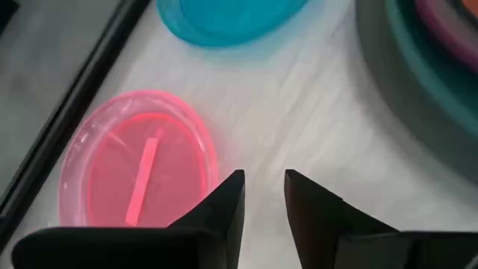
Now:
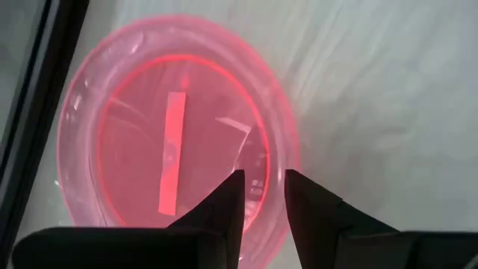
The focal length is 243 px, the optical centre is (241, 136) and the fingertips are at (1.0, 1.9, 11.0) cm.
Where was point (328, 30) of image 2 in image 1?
[247, 113]
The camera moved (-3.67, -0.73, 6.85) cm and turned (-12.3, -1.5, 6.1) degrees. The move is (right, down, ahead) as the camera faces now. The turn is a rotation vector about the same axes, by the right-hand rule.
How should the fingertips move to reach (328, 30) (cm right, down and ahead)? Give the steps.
Match in image 1: (247, 113)
Lens distortion: small
With the camera's turn undone = (247, 113) rotated by (12.3, 1.5, -6.1) degrees = (248, 58)
Shift in x = 248 - 328 = -80 px
Pixels from centre = 248 - 241 = 7 px
Depth = (focal length · move right - pixels from centre · move ahead) / shift = (243 · (-3.67) - 7 · 6.85) / (-80) = (-891.81 - 47.95) / (-80) = -939.76 / (-80) = 11.7 cm
Right of the camera = (x - centre x) · depth / focal length = (328 - 241) · 11.7 / 243 = 4.2 cm
Down from the camera = (y - centre y) · depth / focal length = (30 - 136) · 11.7 / 243 = -5.1 cm
Offset = (right, down, depth) - fingertips = (4.2, -5.1, 11.7) - (1.0, 1.9, 11.0) = (3.2, -7.0, 0.7) cm
Between the fingers? no
